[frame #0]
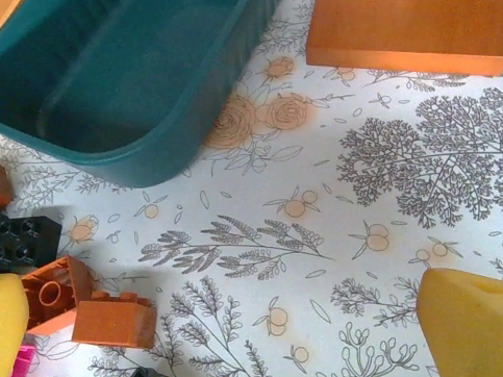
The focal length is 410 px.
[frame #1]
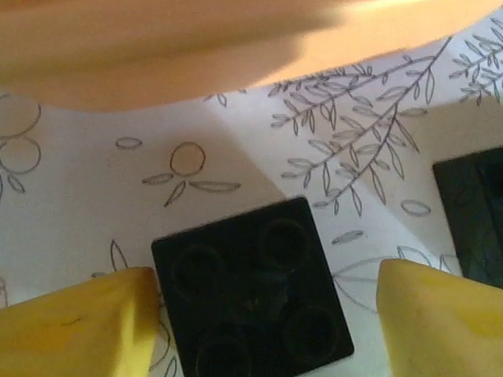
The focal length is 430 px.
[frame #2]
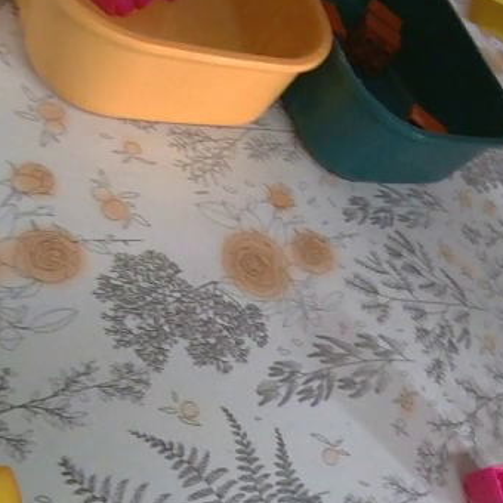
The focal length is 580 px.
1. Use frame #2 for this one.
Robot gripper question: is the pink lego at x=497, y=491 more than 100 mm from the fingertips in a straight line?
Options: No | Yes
Yes
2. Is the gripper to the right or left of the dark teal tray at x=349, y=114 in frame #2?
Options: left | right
left
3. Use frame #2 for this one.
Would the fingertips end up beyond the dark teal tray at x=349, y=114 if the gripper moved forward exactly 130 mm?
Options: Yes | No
No
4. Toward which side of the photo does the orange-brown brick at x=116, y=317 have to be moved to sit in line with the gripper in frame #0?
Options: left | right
right
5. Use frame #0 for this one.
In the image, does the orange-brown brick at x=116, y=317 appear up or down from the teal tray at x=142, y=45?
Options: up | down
down
